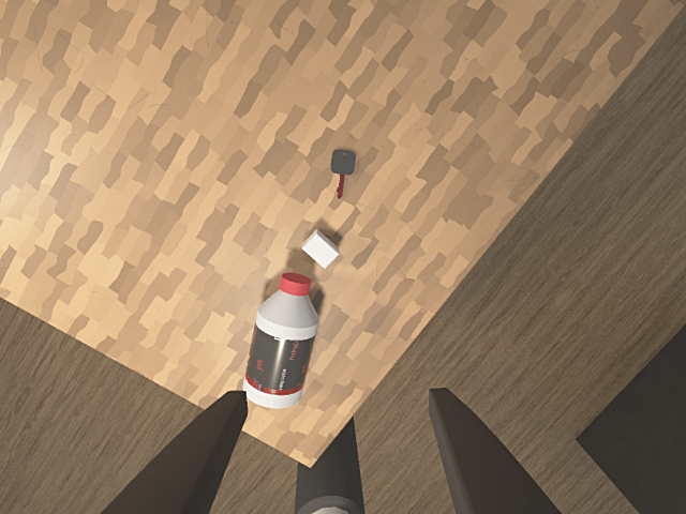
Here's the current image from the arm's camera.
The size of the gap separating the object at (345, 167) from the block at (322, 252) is 3.8 centimeters.
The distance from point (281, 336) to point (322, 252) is 9.1 centimeters.
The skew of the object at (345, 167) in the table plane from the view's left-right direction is 83 deg.
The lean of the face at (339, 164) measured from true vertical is 90 deg.
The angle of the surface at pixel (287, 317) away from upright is 54 deg.
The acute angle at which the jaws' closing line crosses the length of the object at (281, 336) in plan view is 75 deg.
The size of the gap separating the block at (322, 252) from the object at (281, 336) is 1.8 centimeters.
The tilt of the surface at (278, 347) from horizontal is 7 deg.
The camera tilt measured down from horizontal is 75 deg.
